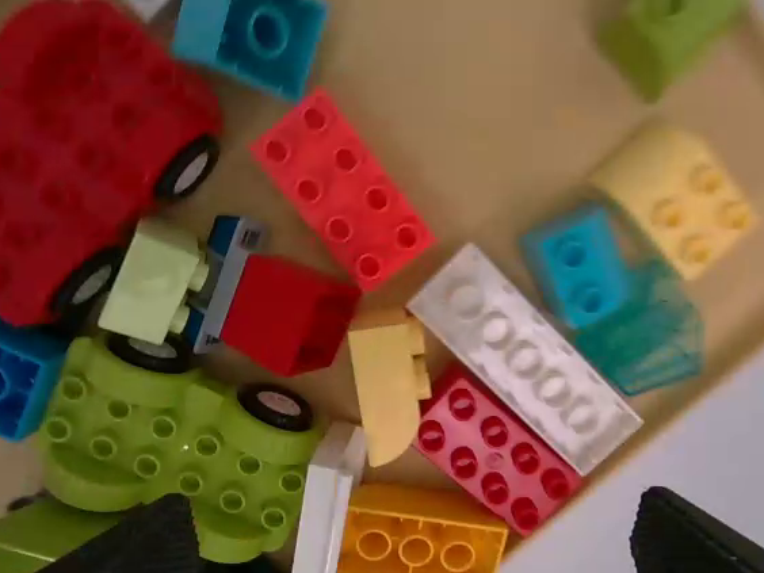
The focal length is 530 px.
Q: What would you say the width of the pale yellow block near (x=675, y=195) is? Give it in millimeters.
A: 36 mm
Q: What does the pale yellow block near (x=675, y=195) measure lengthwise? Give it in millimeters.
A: 52 mm
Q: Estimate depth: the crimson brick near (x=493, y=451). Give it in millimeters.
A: 197 mm
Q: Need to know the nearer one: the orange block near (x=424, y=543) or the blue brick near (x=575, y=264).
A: the blue brick
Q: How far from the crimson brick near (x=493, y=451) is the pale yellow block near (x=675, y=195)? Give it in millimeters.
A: 111 mm
